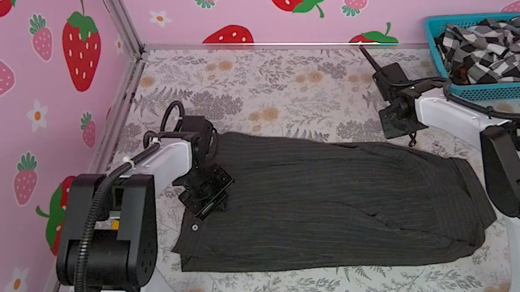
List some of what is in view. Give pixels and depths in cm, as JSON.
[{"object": "teal plastic basket", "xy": [476, 53], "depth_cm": 107.7}, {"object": "black white checkered shirt", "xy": [476, 53], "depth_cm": 107.7}]
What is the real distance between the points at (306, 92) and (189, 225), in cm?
44.6
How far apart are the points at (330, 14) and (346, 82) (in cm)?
20.3
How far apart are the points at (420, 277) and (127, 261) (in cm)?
58.8
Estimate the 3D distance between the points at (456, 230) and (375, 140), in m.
0.273
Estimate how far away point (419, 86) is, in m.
0.790
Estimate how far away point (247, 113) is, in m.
1.091
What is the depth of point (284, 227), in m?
0.879
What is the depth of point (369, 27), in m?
1.220
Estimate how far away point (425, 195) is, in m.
0.906
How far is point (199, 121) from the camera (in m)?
0.803
